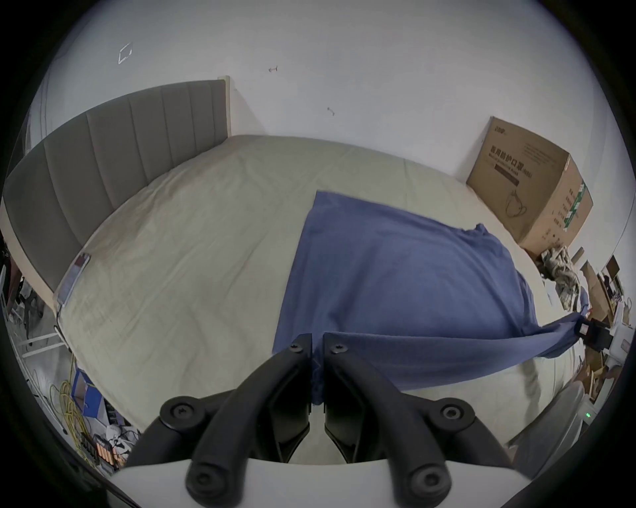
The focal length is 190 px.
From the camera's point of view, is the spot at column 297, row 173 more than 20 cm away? Yes
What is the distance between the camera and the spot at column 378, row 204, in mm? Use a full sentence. The z-distance from the camera to the spot at column 378, row 204 is 444 mm.
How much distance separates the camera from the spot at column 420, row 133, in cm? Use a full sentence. From the viewpoint of this photo, the spot at column 420, row 133 is 79.4 cm away.
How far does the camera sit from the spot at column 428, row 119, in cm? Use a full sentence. Looking through the camera, the spot at column 428, row 119 is about 72.4 cm away.
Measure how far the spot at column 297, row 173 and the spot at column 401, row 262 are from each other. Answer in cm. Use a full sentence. Measured in 3D, the distance from the spot at column 297, row 173 to the spot at column 401, row 262 is 39.6 cm.
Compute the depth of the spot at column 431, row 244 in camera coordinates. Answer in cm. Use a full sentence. In this image, the depth of the spot at column 431, row 244 is roughly 37.4 cm.
